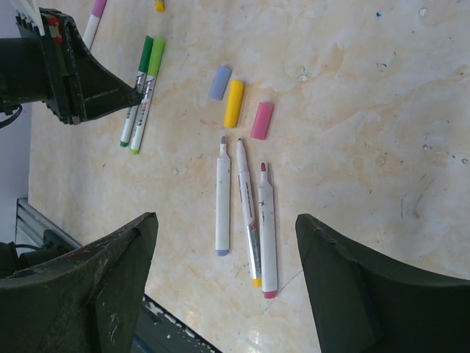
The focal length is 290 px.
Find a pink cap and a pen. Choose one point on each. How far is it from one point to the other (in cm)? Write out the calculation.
Pink cap: at (265, 108), depth: about 24.1 cm
Pen: at (244, 174), depth: about 25.4 cm
Gap in the image plane: about 5.8 cm
Depth gap = 25.4 - 24.1 = 1.3 cm
Straight-line distance = sqrt(gap in the image plane^2 + depth gap^2) = sqrt(5.8^2 + 1.3^2) = 5.9 cm
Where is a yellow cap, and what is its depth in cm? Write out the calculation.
Position in the image: (236, 95)
Opposite edges: (230, 127), (238, 80)
Size in pixels = sqrt((238 - 230)^2 + (127 - 80)^2) = 48 px
True size: about 4.1 cm
Depth = focal length * true size / size in pixels = 290 * 4.1 / 48 = 24.8 cm
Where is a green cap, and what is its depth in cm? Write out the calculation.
Position in the image: (149, 40)
Opposite edges: (142, 71), (150, 37)
Size in pixels = sqrt((150 - 142)^2 + (71 - 37)^2) = 35 px
True size: about 4.0 cm
Depth = focal length * true size / size in pixels = 290 * 4.0 / 35 = 33.1 cm
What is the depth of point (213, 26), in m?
0.284
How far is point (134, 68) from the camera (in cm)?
37.4
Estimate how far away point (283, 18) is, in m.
0.235
